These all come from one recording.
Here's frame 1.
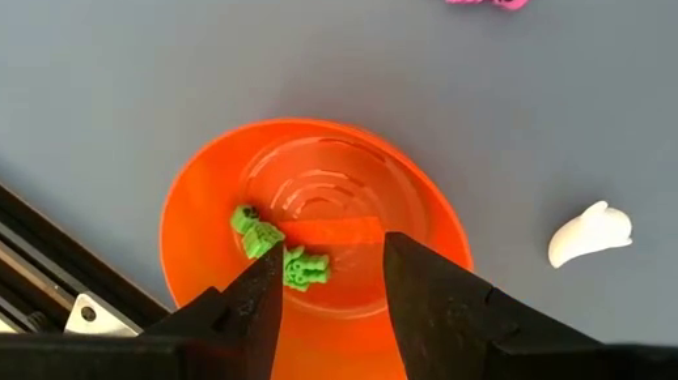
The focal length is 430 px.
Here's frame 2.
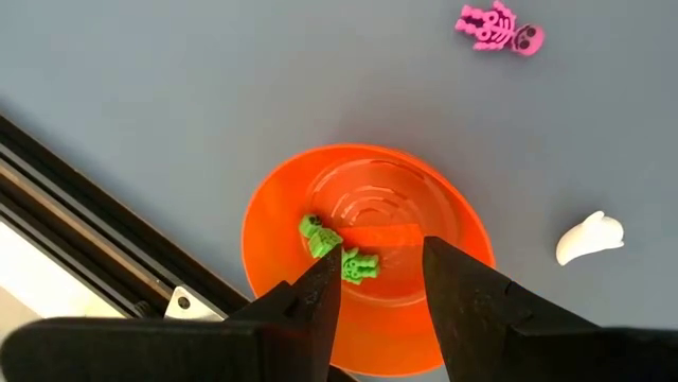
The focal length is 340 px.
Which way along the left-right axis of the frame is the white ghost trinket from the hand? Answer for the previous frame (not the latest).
right
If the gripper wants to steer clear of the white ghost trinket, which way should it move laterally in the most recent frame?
left
